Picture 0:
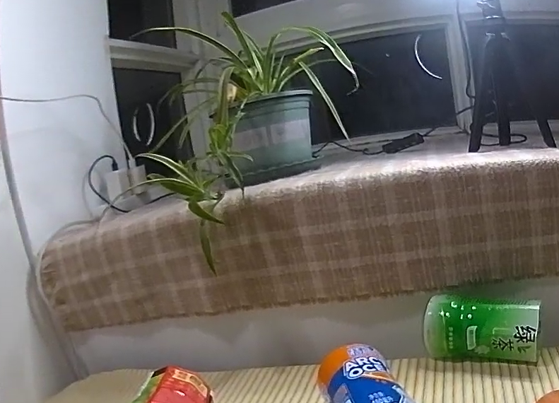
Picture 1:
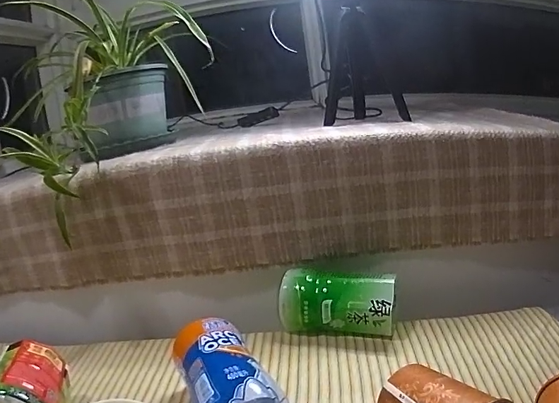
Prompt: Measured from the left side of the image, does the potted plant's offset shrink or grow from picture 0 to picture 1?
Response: shrink

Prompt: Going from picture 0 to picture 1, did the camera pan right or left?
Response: right

